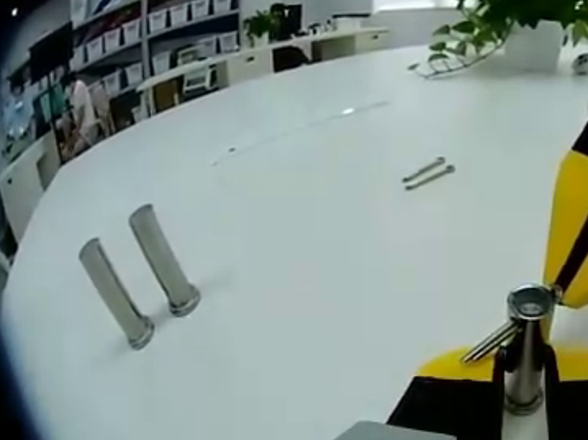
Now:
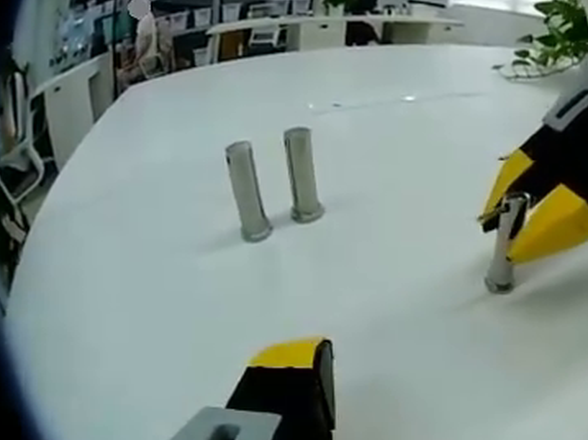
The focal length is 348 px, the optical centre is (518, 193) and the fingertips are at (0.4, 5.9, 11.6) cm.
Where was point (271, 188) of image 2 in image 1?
[137, 281]
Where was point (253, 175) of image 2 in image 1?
[111, 273]
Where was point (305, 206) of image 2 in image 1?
[176, 296]
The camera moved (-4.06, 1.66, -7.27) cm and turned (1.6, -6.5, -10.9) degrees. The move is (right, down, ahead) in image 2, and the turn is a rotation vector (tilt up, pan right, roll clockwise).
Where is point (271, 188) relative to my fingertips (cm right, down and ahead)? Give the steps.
Match in image 1: (137, 281)
Lens distortion: too large to triangulate
Depth by eye ≈ 23.7 cm
Right of the camera ≈ -20.7 cm
Down from the camera ≈ -0.4 cm
From the fingertips = (right, down, depth) - fingertips = (-20.7, -0.4, 23.7) - (0.4, 5.9, 11.6) = (-21.1, -6.3, 12.1) cm
If I closed now, would that point be between the fingertips? no
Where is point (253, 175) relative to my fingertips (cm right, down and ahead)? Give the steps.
Match in image 1: (111, 273)
Lens distortion: too large to triangulate
Depth by eye ≈ 17.2 cm
Right of the camera ≈ -16.7 cm
Down from the camera ≈ -1.2 cm
From the fingertips = (right, down, depth) - fingertips = (-16.7, -1.2, 17.2) - (0.4, 5.9, 11.6) = (-17.1, -7.1, 5.6) cm
If I closed now, would that point be between the fingertips? no
